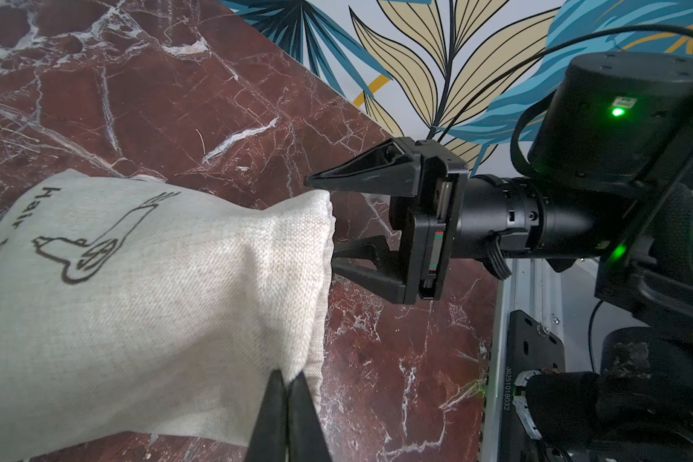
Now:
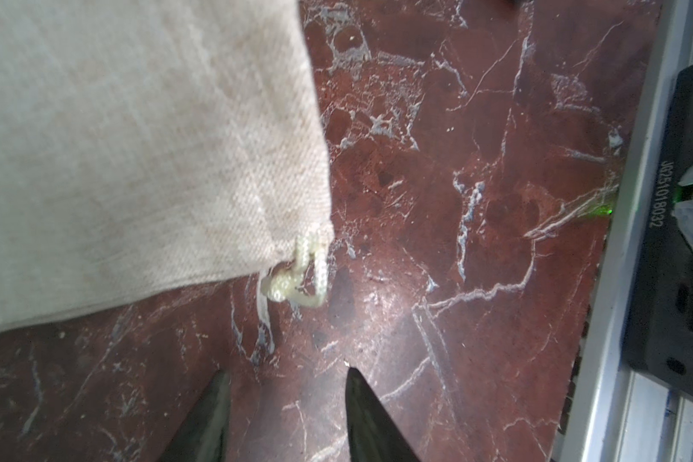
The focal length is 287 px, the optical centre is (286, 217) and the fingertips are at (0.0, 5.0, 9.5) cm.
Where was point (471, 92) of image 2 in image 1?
[408, 308]
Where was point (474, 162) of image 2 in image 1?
[410, 354]
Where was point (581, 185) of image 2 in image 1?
[467, 376]
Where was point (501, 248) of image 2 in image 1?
[426, 415]
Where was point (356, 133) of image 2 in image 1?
[346, 325]
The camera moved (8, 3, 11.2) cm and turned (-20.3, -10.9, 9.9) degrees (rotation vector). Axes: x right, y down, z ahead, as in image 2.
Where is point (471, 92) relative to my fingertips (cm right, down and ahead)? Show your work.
Same point in image 1: (408, 308)
Lens distortion: small, but non-square pixels can throw off triangulation
Depth ≈ 18.5 cm
Right of the camera ≈ 11.9 cm
Down from the camera ≈ -7.6 cm
Offset = (right, down, depth) − fingertips = (11.9, -7.6, 18.5) − (0.0, 5.0, 9.5) = (11.9, -12.6, 9.0) cm
Would the fingertips close on that exact spot? no
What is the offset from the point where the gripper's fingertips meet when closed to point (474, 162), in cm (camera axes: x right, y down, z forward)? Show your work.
Same point in image 1: (410, 354)
Lens distortion: small, but non-square pixels can throw off triangulation
Depth ≈ 17.7 cm
Right of the camera ≈ 11.6 cm
Down from the camera ≈ -3.2 cm
Offset = (right, down, depth) − fingertips = (11.6, -3.2, 17.7) − (0.0, 5.0, 9.5) = (11.6, -8.2, 8.2) cm
Would the fingertips close on that exact spot? no
